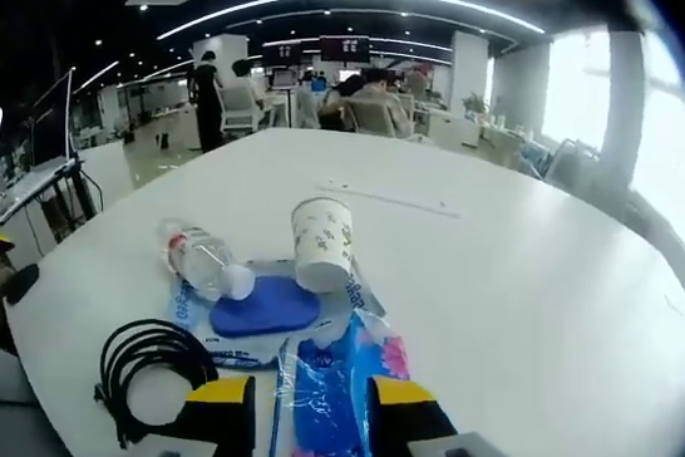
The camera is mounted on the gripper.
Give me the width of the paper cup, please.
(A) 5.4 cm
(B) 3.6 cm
(A) 5.4 cm
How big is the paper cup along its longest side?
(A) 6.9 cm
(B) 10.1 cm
(B) 10.1 cm
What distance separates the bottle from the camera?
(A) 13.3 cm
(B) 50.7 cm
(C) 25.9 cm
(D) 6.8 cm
(C) 25.9 cm
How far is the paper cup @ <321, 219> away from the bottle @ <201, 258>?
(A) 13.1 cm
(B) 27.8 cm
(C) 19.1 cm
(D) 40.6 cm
(A) 13.1 cm
